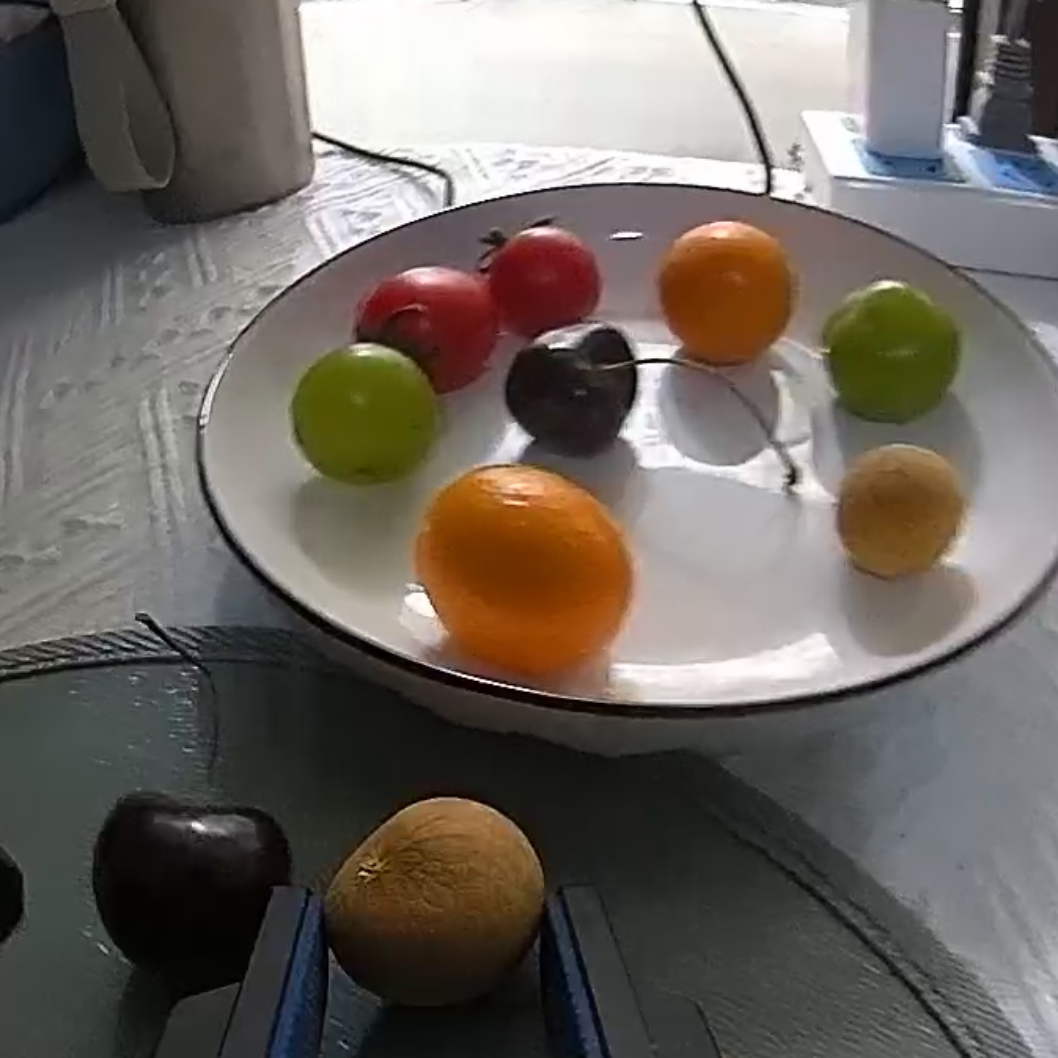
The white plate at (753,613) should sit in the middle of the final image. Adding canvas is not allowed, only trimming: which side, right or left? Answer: Left
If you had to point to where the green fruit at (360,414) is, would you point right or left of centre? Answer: Left
